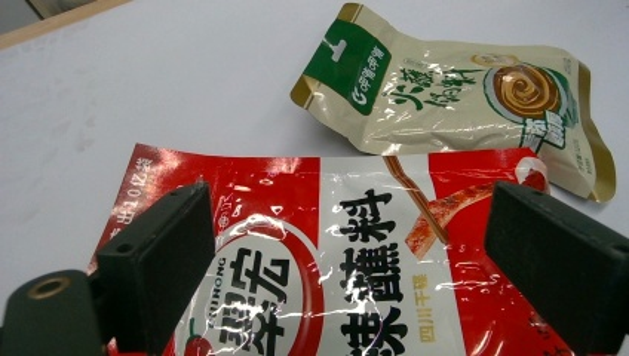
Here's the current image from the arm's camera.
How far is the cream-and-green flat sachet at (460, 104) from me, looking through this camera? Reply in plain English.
About 19.0 cm from the camera.
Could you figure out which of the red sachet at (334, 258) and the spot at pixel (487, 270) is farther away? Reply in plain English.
The red sachet at (334, 258) lies farther out.
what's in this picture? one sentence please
two shiny food packets with chinese writing lie on a pale table, with a gripper's dark fingers reaching in from the edges.
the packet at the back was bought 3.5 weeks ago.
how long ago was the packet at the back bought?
it was bought 3.5 weeks ago.
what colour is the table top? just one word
white
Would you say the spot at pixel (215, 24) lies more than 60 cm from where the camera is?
nope
